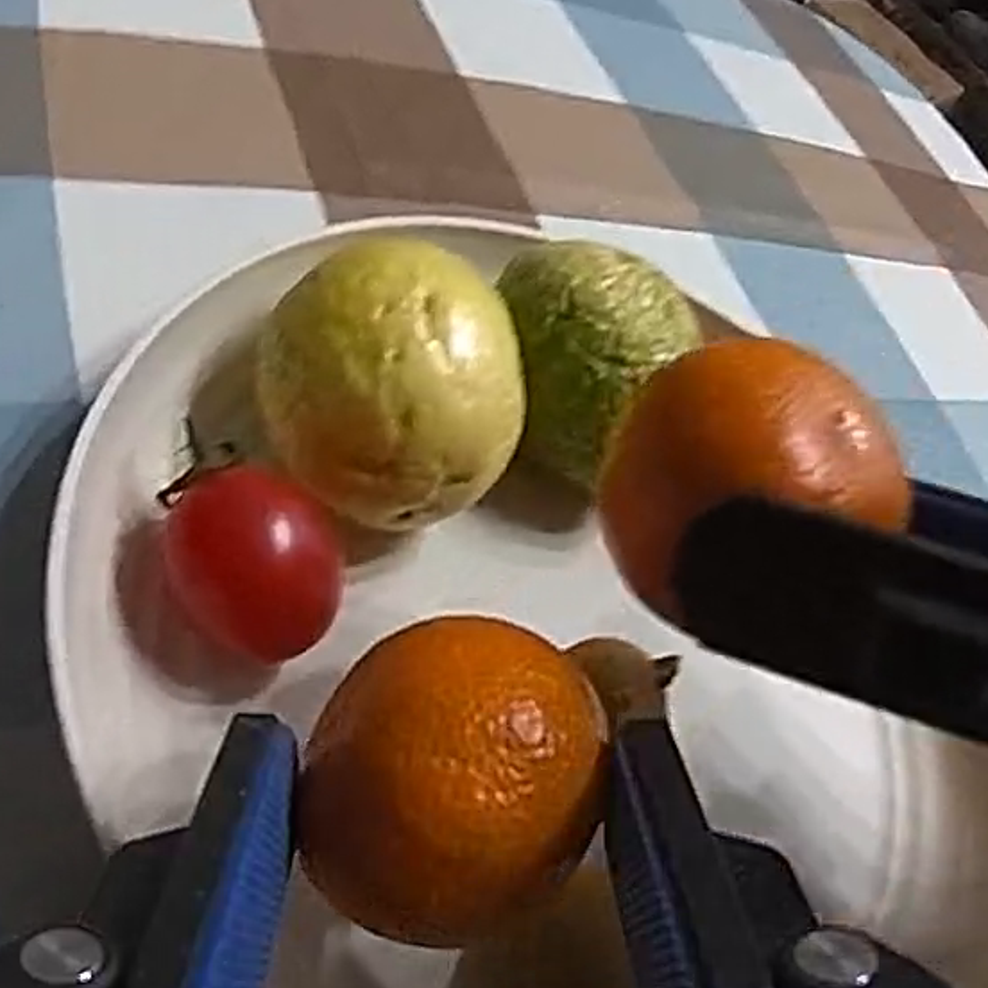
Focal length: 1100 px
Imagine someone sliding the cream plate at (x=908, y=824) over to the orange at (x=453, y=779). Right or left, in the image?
left
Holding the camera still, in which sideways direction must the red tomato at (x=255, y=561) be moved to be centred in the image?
right
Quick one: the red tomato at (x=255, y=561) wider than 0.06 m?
no
